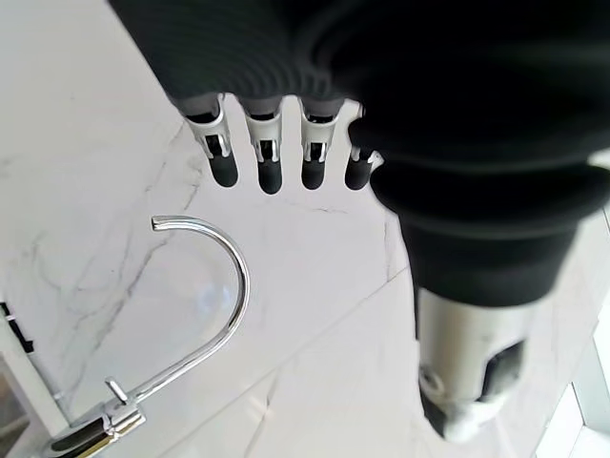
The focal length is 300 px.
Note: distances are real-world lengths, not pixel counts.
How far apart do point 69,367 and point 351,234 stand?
549mm

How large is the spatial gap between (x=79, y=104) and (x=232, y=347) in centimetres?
47.9

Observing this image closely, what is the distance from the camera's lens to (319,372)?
62.0cm

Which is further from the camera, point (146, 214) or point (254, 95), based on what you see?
point (146, 214)

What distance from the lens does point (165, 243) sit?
1.648 ft

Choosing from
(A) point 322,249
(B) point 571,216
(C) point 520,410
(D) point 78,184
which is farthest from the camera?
(C) point 520,410

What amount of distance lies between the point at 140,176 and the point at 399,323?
2.103 feet

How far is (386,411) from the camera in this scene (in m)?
0.693

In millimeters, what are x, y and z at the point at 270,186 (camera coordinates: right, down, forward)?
(-25, -39, 188)

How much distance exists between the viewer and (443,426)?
7.9 cm

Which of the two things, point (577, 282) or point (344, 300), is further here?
point (577, 282)

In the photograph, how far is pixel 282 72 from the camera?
0.066 meters

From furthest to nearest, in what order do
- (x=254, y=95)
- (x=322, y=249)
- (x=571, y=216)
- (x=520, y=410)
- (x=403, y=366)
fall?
(x=520, y=410)
(x=403, y=366)
(x=322, y=249)
(x=254, y=95)
(x=571, y=216)

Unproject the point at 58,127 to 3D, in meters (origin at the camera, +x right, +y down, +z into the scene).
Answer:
(-0.388, -0.187, 0.453)

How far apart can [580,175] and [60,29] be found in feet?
2.270

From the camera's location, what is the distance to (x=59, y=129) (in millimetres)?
453

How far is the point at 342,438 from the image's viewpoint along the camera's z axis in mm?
641

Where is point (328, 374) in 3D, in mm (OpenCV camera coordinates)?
(41, 273, 629)

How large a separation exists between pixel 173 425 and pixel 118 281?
268 millimetres

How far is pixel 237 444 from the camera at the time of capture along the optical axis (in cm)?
55.6

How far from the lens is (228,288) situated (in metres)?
0.547

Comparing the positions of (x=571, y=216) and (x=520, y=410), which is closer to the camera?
(x=571, y=216)

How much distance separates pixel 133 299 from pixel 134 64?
400 millimetres
